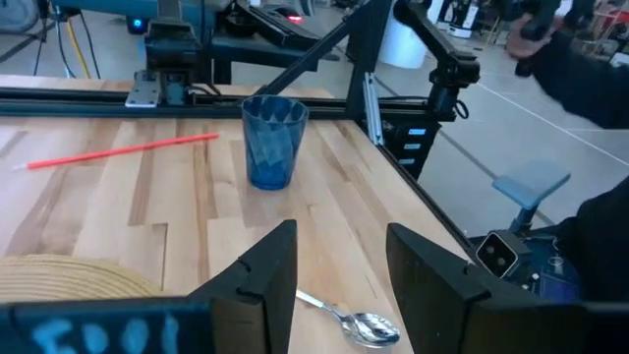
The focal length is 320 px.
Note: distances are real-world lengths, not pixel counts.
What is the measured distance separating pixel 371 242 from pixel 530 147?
9.227ft

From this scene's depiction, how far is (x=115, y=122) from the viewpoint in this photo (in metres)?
0.542

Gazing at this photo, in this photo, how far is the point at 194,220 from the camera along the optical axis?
15.23 inches

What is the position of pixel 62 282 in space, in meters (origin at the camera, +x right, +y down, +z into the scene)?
(-0.237, 0.095, 0.293)

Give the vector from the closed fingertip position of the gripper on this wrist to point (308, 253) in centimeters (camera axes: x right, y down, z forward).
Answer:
(-2.1, 6.7, 26.5)

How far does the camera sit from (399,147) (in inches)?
31.09

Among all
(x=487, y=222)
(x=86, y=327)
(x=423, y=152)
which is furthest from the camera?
(x=487, y=222)

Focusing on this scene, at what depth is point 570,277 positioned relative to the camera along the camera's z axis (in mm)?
615

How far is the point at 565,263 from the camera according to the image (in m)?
0.638

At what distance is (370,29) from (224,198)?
42.3 centimetres

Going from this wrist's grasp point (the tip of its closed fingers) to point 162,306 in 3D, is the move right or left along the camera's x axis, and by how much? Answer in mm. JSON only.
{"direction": "left", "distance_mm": 27}

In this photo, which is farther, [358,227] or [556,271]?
[556,271]

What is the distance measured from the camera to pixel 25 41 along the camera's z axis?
2710mm

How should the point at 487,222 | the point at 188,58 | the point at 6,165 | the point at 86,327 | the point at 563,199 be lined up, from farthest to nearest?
the point at 563,199
the point at 487,222
the point at 188,58
the point at 6,165
the point at 86,327

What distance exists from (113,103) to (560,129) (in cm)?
377.1

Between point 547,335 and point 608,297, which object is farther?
point 608,297

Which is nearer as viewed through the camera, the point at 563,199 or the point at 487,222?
the point at 487,222

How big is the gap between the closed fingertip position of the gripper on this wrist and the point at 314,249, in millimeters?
279

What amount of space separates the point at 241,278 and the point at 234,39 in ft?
3.066

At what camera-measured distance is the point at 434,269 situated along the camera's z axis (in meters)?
0.072

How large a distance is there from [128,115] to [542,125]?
3.614 m

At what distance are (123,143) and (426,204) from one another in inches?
18.98

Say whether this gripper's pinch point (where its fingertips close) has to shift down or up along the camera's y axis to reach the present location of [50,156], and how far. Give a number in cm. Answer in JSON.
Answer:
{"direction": "up", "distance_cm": 5.2}

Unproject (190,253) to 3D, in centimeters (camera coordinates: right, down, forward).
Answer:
(-13.9, 8.0, 34.7)

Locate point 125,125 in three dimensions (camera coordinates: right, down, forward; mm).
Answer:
(-327, -93, 538)

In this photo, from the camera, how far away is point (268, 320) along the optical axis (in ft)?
0.211

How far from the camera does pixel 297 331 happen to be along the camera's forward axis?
294 mm
